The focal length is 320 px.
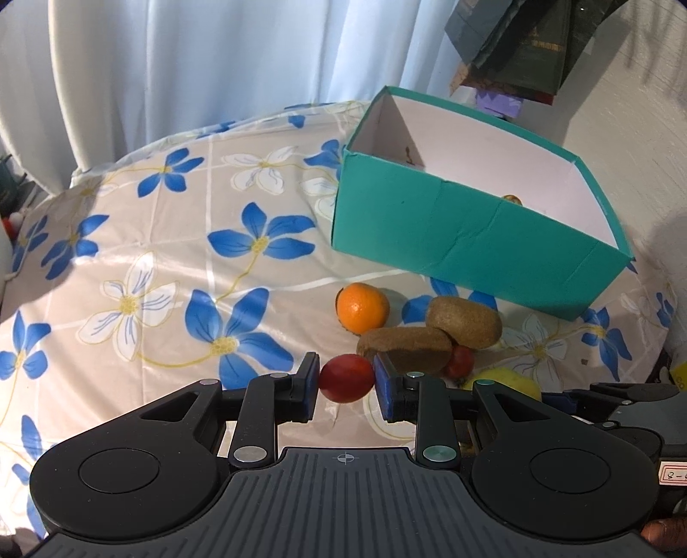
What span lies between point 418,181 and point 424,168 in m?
0.221

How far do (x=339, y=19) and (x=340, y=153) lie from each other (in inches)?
11.28

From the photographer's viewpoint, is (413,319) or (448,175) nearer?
(413,319)

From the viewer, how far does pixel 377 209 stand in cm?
25.9

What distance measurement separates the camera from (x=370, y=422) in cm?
21.7

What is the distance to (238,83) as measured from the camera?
451mm

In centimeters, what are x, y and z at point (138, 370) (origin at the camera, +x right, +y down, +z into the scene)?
(-16.6, 7.0, 21.4)

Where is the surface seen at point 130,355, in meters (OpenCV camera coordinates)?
(-0.177, 0.060, 0.220)

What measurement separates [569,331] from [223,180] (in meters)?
0.439

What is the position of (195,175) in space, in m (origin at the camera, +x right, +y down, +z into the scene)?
(-0.191, -0.139, 0.366)

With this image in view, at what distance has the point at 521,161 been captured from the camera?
1.211 ft

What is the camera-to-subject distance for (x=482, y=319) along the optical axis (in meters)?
0.238

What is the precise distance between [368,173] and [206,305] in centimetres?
17.2

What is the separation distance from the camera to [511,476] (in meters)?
0.049

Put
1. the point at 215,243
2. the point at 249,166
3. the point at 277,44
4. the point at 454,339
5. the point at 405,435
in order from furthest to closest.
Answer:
the point at 277,44 > the point at 249,166 > the point at 215,243 > the point at 454,339 > the point at 405,435

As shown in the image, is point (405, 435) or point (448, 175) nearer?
point (405, 435)

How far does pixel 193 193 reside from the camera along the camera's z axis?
34.4cm

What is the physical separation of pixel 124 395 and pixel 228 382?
9.1 cm

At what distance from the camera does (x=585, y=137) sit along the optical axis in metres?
0.473

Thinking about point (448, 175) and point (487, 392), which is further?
point (448, 175)

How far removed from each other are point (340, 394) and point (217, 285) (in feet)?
0.613

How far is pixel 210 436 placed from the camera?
2.97 inches

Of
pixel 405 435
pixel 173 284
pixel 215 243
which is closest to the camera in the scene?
pixel 405 435
